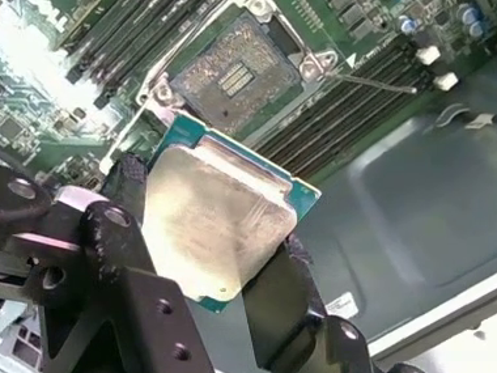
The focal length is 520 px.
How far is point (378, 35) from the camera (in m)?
0.287
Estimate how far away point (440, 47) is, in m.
0.285
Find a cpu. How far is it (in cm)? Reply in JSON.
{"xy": [216, 220], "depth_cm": 14.2}
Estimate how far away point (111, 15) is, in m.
0.280
